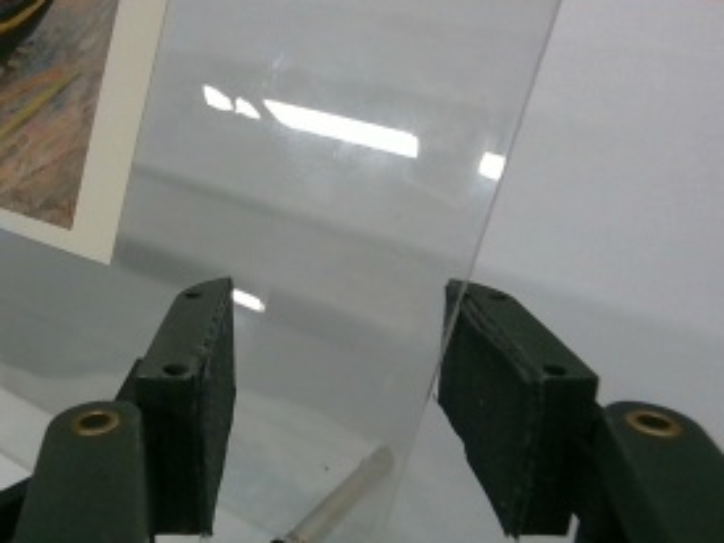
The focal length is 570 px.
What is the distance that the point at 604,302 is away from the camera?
209mm

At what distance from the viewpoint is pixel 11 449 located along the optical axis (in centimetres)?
16.5

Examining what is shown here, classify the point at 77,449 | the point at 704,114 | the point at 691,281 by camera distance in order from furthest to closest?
the point at 704,114 → the point at 691,281 → the point at 77,449

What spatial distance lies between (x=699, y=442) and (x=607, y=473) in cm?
1.1

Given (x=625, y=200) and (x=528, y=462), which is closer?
(x=528, y=462)

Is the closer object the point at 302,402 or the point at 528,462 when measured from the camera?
the point at 528,462

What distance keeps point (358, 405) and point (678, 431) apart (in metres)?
0.11

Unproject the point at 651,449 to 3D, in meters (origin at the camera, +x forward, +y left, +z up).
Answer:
(0.069, -0.033, -0.021)

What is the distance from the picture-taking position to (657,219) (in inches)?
9.42

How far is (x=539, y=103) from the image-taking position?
0.980ft

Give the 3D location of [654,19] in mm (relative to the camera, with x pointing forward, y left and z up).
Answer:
(362, -170, 148)

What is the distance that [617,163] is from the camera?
0.867 feet

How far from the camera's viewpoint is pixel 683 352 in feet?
0.64

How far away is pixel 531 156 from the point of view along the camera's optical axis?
26.9 cm

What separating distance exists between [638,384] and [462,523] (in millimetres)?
74

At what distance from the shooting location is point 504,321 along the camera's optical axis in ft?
0.31

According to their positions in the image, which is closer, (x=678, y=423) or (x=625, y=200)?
(x=678, y=423)

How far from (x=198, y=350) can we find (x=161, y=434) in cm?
1.3

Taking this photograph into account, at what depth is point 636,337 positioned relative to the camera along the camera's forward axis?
19.9 cm

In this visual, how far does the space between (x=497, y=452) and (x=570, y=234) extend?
0.532 ft

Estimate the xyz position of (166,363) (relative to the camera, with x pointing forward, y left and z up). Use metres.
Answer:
(0.076, 0.027, -0.013)

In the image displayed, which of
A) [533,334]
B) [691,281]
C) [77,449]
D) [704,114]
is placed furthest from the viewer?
[704,114]
